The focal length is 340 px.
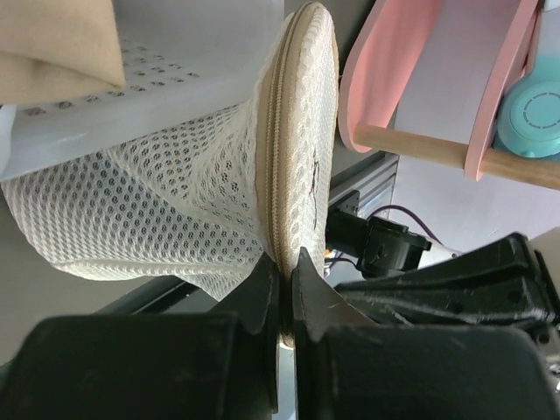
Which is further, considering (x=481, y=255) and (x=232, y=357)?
(x=481, y=255)

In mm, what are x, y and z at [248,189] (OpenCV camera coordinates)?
(-13, -8, 122)

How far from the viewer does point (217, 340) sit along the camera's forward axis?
0.109 feet

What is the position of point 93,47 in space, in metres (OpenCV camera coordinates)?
(-0.055, -0.047, 0.097)

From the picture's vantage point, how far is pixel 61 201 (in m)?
0.168

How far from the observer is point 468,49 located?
2.043 feet

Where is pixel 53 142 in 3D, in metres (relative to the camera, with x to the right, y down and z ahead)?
(-0.077, -0.023, 0.113)

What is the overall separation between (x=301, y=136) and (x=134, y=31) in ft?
0.489

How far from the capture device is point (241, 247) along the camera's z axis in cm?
14.7

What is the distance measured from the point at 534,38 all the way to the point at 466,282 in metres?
0.297

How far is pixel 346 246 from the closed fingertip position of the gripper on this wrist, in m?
0.392

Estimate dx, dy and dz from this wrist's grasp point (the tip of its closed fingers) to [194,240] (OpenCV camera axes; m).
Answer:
(-0.042, -0.006, 0.005)

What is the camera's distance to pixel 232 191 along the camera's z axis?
0.132 m

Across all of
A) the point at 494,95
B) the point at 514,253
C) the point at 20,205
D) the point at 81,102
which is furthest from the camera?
the point at 494,95

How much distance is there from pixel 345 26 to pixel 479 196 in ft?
1.581

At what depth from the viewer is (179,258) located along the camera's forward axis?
15.9 centimetres

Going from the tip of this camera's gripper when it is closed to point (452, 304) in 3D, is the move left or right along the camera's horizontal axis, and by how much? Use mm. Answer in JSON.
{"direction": "right", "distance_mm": 107}

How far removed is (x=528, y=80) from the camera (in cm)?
34.0

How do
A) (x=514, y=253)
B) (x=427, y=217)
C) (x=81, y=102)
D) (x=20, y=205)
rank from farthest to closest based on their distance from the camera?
(x=427, y=217) > (x=514, y=253) > (x=20, y=205) > (x=81, y=102)

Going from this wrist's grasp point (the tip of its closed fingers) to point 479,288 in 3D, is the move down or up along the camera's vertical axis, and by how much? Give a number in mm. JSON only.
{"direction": "down", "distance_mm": 30}

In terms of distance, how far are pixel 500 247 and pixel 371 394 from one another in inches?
9.12

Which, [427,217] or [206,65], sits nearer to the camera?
[206,65]

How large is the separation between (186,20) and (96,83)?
0.114 meters

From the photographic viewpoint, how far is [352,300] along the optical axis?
246mm

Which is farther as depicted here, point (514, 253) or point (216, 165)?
point (514, 253)

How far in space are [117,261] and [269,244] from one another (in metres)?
0.097

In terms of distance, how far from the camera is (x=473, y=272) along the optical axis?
22.0cm
